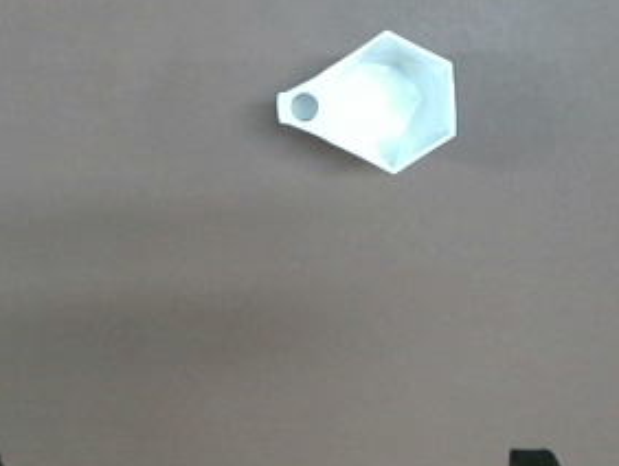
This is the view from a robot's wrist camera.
33 centimeters: is the point at x=580, y=143 farther than that from the camera? (Y/N)
=> Y
Guess how far the point at x=501, y=289 is from the lens.
=> about 63.3 centimeters
From where this photo was taken, how far away is the point at x=330, y=420?
=> about 65.6 centimeters
What distance separates the point at x=266, y=291 from the camera?
=> about 64.0 centimeters
Checking: how far is the point at x=126, y=383 from my camera right now?
=> about 65.7 centimeters
